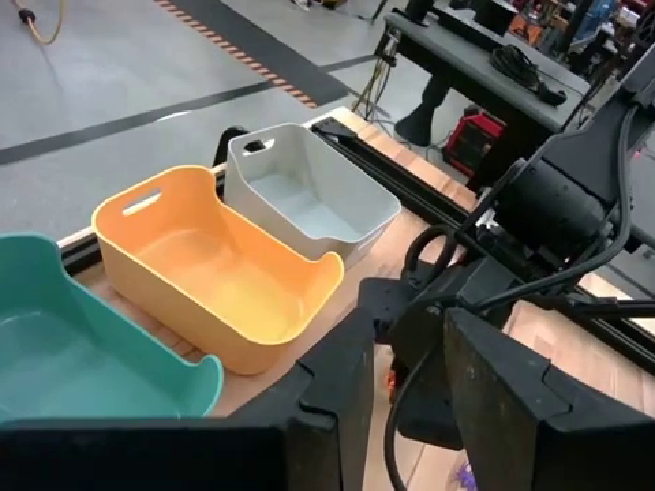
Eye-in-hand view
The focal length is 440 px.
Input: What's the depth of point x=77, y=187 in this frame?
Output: Close to 166.9 cm.
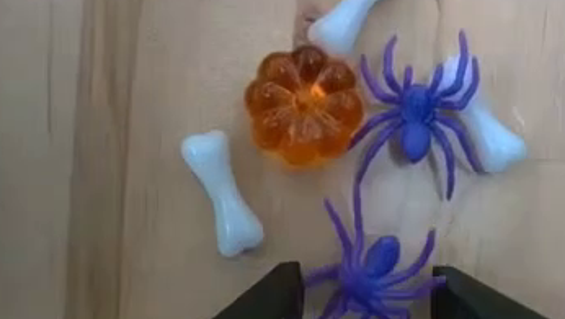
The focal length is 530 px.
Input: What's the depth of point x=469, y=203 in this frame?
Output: Close to 10.9 cm.
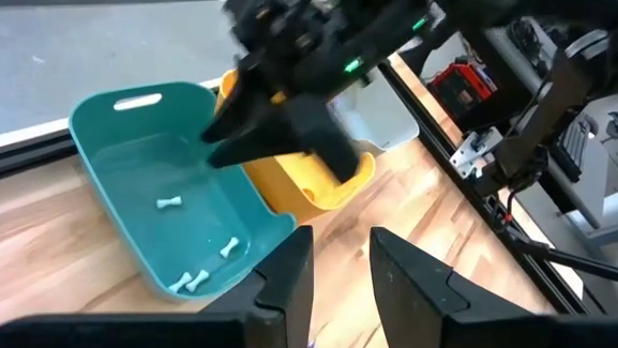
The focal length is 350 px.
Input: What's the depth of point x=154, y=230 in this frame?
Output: Close to 34.7 cm.
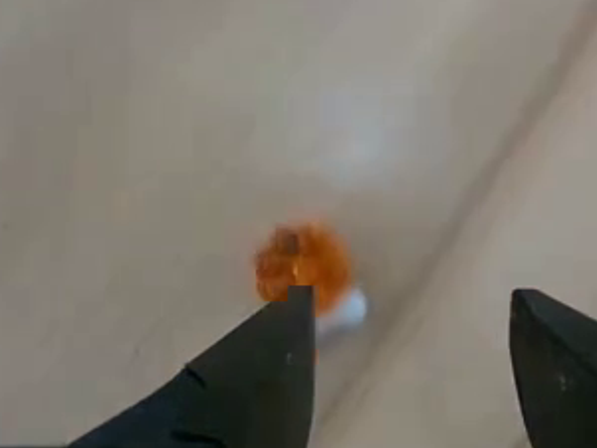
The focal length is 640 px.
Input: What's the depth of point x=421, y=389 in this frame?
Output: Close to 17.5 cm.
